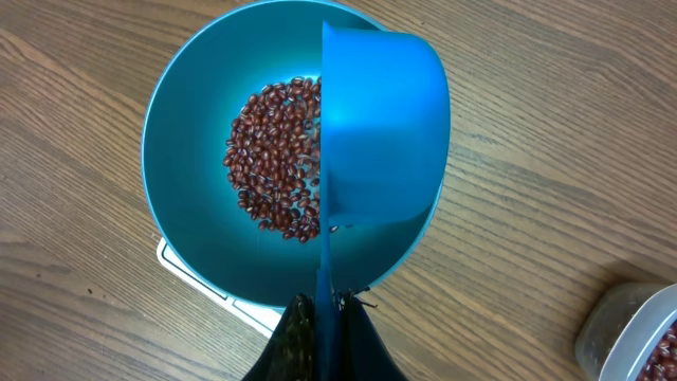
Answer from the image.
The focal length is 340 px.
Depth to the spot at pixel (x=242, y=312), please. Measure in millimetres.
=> Looks like 279 millimetres.
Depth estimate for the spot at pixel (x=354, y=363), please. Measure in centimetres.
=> Approximately 6.1 centimetres.
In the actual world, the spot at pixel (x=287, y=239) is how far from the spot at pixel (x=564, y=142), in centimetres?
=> It's about 22.4 centimetres.
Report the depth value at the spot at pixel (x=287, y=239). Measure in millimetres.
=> Somewhere near 242 millimetres.
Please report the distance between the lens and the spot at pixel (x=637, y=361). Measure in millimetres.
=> Maybe 193 millimetres.
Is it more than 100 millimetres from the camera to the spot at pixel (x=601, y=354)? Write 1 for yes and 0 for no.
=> 1
